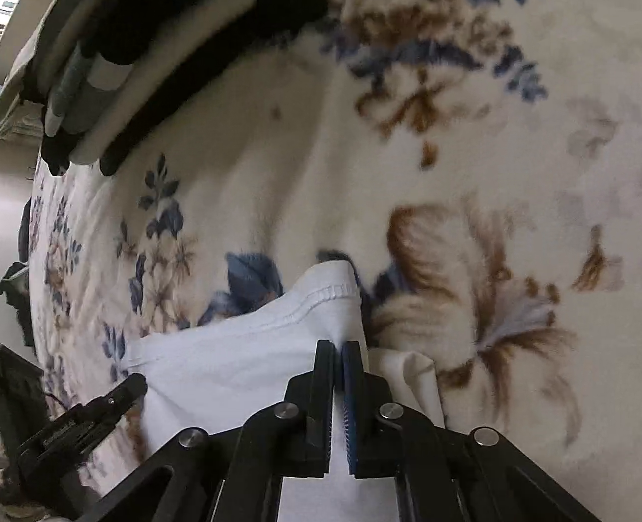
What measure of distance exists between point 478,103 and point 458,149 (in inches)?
1.34

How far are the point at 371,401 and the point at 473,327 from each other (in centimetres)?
8.3

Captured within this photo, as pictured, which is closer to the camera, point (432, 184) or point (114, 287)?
point (432, 184)

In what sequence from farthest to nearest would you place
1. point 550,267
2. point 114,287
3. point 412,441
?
point 114,287 > point 550,267 > point 412,441

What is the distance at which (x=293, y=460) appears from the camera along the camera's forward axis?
6.5cm

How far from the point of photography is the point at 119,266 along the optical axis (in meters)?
0.275

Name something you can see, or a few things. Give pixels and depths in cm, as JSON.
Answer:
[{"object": "floral fleece blanket", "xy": [538, 133], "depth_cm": 12.7}, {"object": "small white garment", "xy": [250, 361], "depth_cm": 17.5}]

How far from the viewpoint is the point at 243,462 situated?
0.188 ft

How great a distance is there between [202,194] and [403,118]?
15.8 centimetres

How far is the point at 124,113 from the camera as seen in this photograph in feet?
0.713

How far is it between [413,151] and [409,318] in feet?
0.307

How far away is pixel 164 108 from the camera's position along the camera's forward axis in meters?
0.244

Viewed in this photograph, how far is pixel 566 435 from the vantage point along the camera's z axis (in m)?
0.105

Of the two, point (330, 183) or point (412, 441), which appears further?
point (330, 183)

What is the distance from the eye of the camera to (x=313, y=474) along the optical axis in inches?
2.63

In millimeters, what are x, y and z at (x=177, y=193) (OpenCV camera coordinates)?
(-123, -58, 237)

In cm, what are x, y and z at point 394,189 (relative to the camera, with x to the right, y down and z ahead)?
(4.1, -4.0, 16.3)

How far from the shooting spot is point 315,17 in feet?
0.630
